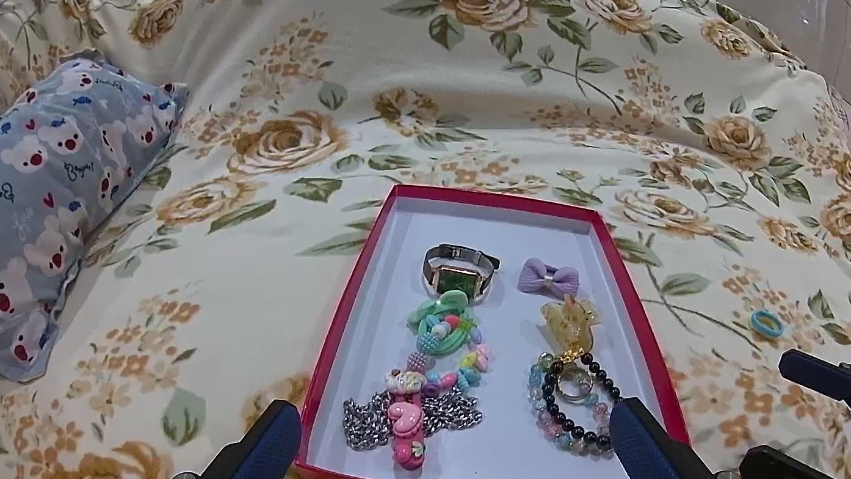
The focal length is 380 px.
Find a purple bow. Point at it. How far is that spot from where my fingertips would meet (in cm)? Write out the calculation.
Where the fingertips would meet: at (454, 392), depth ≈ 13.1 cm
Purple bow: at (535, 277), depth ≈ 30.5 cm
Ahead = object depth - fingertip depth = 30.5 - 13.1 = 17.4 cm
Right of the fingertips ≈ 6.6 cm
Down from the fingertips ≈ -4.9 cm
Total distance = √(ahead² + right² + down²) = √(17.4² + 6.6² + (-4.9)²) = 19.2 cm
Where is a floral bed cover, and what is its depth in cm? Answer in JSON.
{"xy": [345, 62], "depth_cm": 48.8}
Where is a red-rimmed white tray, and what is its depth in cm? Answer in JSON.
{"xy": [502, 462], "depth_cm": 19.5}
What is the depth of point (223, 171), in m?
0.469
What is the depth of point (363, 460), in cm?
18.8
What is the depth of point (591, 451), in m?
0.200
